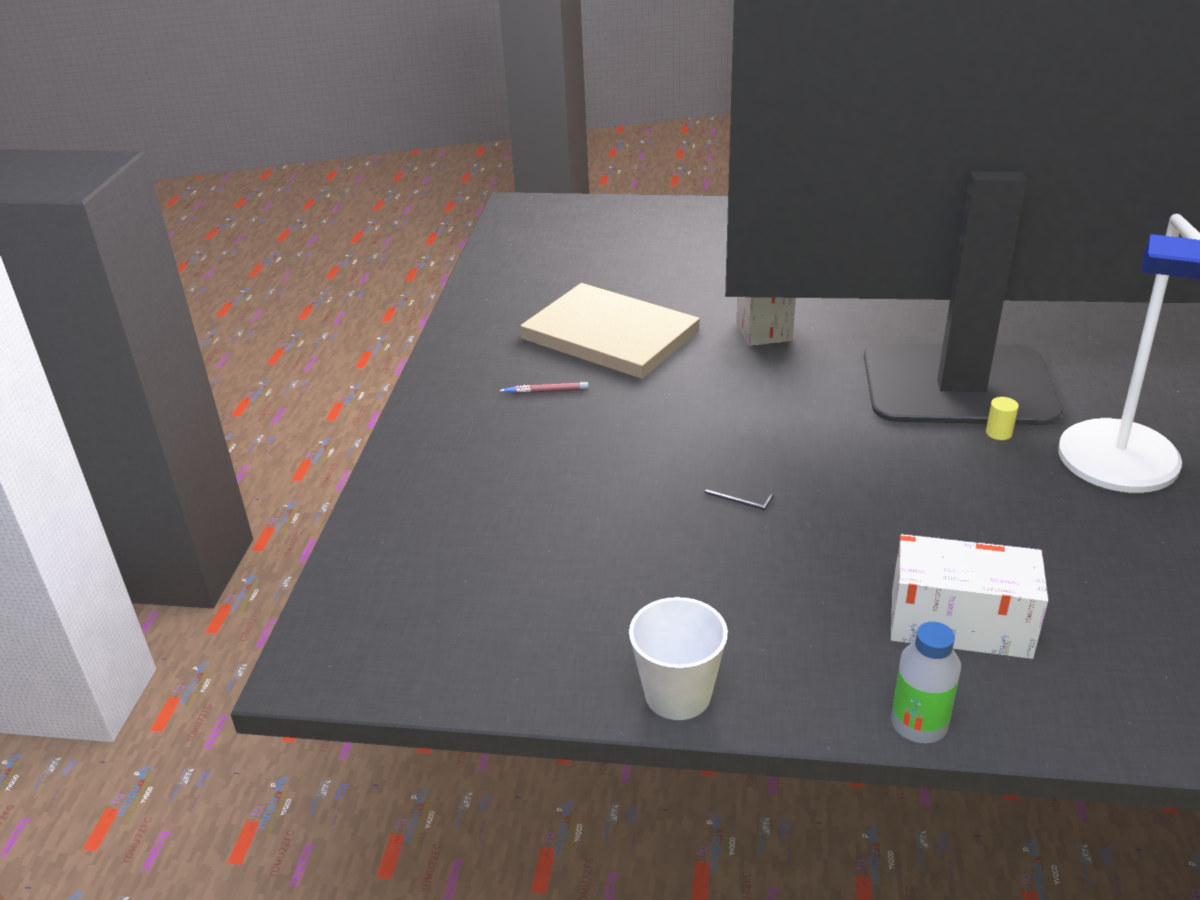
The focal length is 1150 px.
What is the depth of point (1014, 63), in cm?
118.6
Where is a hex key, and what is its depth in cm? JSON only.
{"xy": [741, 501], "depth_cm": 124.7}
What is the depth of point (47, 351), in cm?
186.8
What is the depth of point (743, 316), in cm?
152.2
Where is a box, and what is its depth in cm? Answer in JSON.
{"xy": [970, 594], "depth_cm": 102.2}
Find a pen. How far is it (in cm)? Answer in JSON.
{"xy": [548, 387], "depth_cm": 143.9}
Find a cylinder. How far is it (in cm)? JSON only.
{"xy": [1002, 418], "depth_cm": 130.9}
